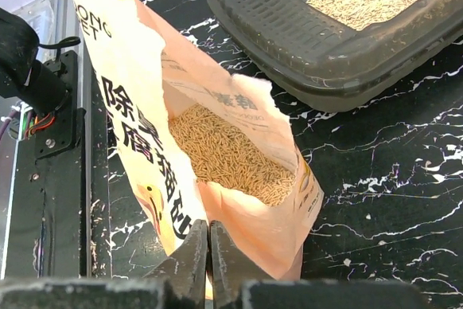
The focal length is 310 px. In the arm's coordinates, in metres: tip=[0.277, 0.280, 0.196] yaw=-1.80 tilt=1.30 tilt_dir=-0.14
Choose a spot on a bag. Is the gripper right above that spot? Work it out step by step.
Bag: at (123, 26)
Going straight down, the gripper lands at: (266, 280)
Error right in the picture ≈ -0.023 m
Error up in the picture ≈ 0.082 m
Picture right, in the arm's axes = (cos(yaw), sin(yaw)) = (cos(-1.80), sin(-1.80)) = (-0.227, -0.974)
Picture up, in the arm's axes = (-sin(yaw), cos(yaw)) = (0.974, -0.227)
Move = error right * picture right + error up * picture up = -0.023 * (-0.227, -0.974) + 0.082 * (0.974, -0.227) = (0.085, 0.004) m
Goal = tip + move = (0.277, 0.280) + (0.085, 0.004) = (0.362, 0.284) m
Length of the move = sqrt(0.085^2 + 0.004^2) = 0.085 m
Lined up (within 0.02 m)? 0.085 >= 0.02, so no
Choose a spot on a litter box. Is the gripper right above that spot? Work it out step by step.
Litter box: at (332, 65)
Going straight down, the gripper lands at: (266, 280)
Error right in the picture ≈ 0.084 m
Error up in the picture ≈ 0.167 m
Picture right, in the arm's axes = (cos(yaw), sin(yaw)) = (cos(-1.80), sin(-1.80)) = (-0.227, -0.974)
Picture up, in the arm's axes = (-sin(yaw), cos(yaw)) = (0.974, -0.227)
Move = error right * picture right + error up * picture up = 0.084 * (-0.227, -0.974) + 0.167 * (0.974, -0.227) = (0.144, -0.120) m
Goal = tip + move = (0.277, 0.280) + (0.144, -0.120) = (0.421, 0.160) m
Length of the move = sqrt(0.144^2 + (-0.120)^2) = 0.187 m
Lined up (within 0.02 m)? 0.187 >= 0.02, so no
